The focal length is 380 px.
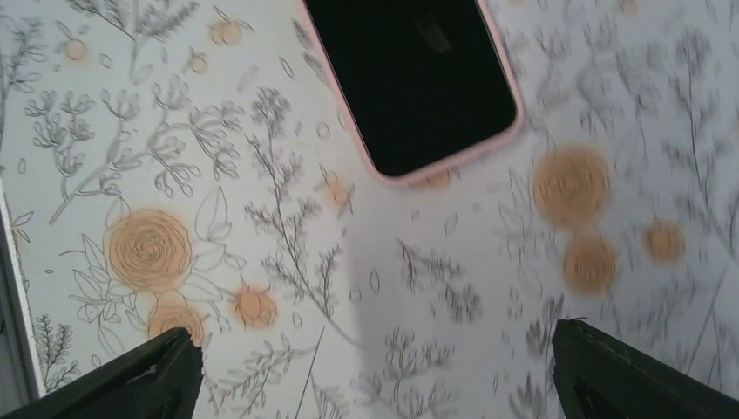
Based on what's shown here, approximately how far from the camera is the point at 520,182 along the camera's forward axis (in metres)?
0.179

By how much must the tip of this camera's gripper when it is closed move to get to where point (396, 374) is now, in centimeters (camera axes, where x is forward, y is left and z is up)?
(8.7, -1.1, -4.5)

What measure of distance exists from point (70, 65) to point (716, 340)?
33.9 centimetres

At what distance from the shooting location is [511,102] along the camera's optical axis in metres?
0.170

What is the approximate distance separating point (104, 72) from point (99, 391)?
0.160 m

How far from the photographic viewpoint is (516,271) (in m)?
0.182

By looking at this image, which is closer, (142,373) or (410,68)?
(142,373)

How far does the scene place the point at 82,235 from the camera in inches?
6.82

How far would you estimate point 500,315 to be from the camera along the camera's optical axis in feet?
0.600

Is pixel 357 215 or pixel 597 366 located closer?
pixel 597 366

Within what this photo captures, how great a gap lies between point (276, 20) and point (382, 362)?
6.63 inches

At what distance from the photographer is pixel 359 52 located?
0.549ft

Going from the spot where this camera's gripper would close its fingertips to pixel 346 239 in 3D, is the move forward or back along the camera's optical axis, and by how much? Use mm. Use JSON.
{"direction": "forward", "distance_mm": 82}

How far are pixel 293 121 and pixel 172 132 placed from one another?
0.056 m

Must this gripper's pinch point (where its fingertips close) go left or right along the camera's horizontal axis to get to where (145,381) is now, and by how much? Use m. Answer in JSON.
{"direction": "left", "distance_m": 0.047}

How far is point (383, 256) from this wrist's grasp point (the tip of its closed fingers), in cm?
8.5

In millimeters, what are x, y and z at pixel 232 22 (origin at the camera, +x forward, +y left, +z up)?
(170, 63, 87)

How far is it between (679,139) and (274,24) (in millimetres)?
201

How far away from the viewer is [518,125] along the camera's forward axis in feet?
0.576

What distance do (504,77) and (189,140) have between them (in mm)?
147

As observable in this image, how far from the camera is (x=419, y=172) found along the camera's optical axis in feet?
0.572

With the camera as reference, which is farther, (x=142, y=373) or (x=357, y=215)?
(x=357, y=215)

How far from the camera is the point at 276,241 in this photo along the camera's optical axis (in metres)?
0.177

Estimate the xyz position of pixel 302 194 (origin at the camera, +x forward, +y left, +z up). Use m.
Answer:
(0.176, 0.032, 0.009)

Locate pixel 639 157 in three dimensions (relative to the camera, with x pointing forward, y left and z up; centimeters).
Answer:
(18.0, -13.0, 2.7)
